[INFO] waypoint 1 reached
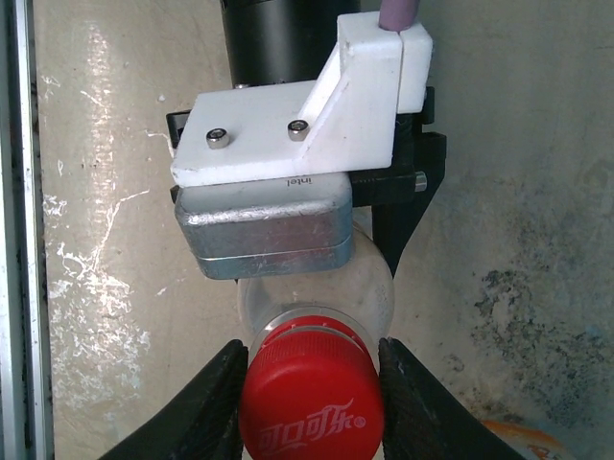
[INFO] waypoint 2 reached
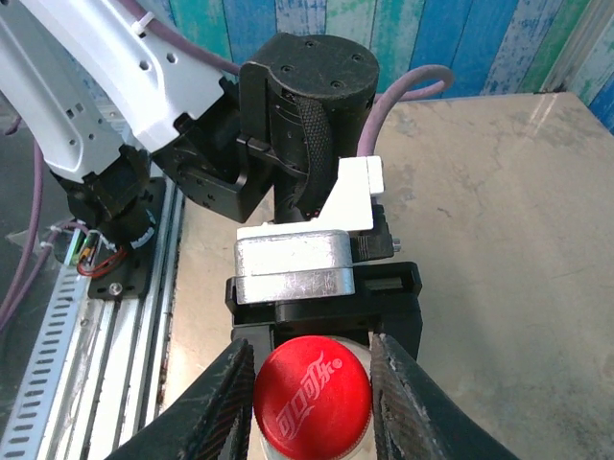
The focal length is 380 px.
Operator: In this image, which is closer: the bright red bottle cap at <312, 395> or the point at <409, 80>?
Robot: bright red bottle cap at <312, 395>
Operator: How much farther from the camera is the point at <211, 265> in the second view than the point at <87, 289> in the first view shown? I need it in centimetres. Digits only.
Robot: 18.3
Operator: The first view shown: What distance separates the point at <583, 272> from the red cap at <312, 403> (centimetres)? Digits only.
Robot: 38.6
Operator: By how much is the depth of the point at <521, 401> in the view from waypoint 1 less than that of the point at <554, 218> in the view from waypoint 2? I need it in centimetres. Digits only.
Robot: 16.1
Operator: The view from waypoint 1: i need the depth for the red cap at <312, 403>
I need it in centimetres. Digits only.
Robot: 7.6
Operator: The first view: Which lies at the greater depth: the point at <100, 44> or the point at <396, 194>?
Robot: point at <100, 44>
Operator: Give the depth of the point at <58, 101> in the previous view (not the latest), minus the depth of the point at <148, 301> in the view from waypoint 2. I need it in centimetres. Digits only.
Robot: -17.4
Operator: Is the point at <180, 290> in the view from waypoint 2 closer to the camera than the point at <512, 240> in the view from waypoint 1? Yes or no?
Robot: no
